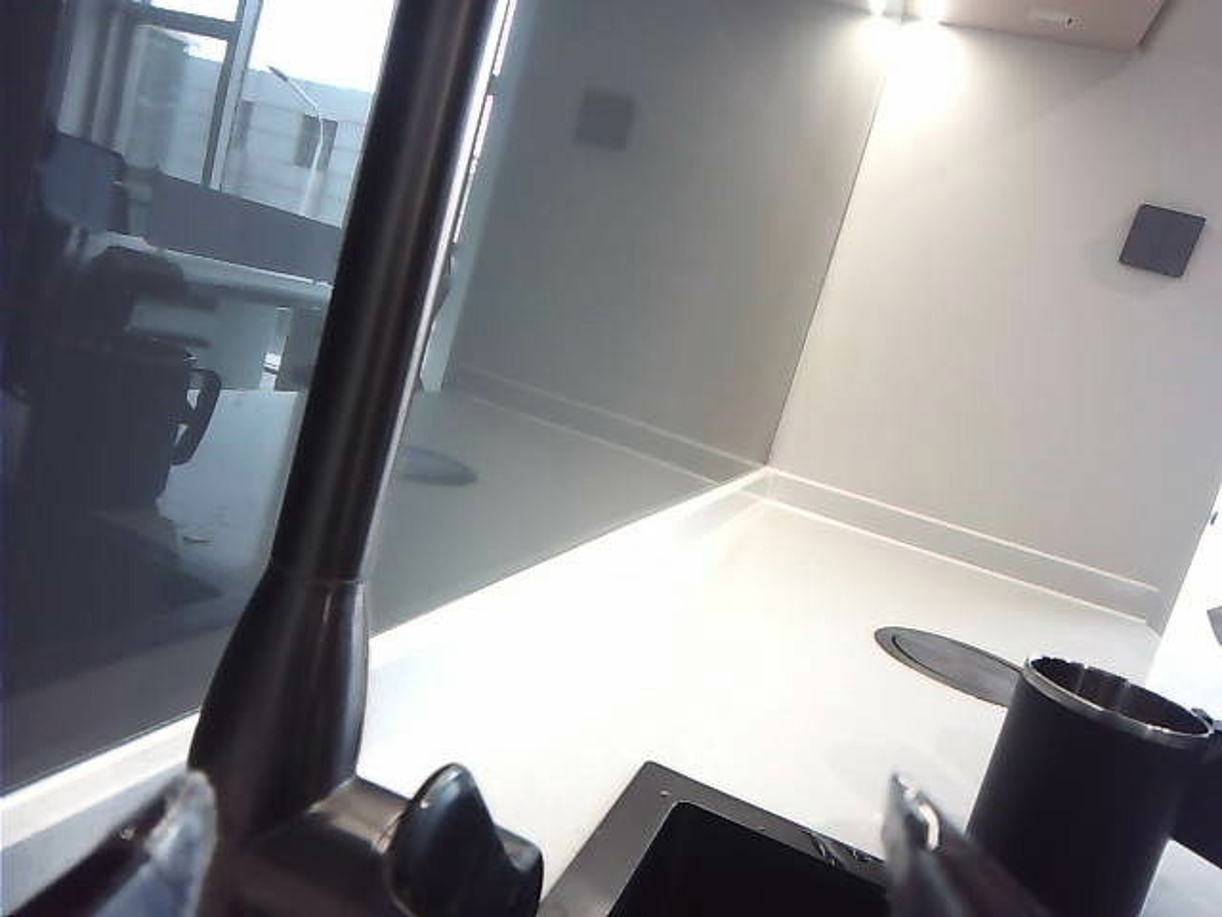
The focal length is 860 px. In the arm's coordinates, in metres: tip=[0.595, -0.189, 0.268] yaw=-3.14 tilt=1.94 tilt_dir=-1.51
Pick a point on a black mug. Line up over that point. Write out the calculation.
Black mug: at (117, 419)
Spot straight below the gripper: below the image
Error right in the image ~ -0.138 m
Error up in the image ~ 0.156 m
Image right, in the arm's axes = (cos(yaw), sin(yaw)) = (cos(-3.14), sin(-3.14)) = (-1.000, -0.002)
Image up, in the arm's axes = (-sin(yaw), cos(yaw)) = (0.002, -1.000)
Move = error right * image right + error up * image up = -0.138 * (-1.000, -0.002) + 0.156 * (0.002, -1.000) = (0.138, -0.156) m
Target = tip + move = (0.595, -0.189) + (0.138, -0.156) = (0.733, -0.345) m
Distance to move = sqrt(0.138**2 + (-0.156)**2) = 0.208 m
Lined up to begin with (within 0.02 m)? 0.208 >= 0.02, so no
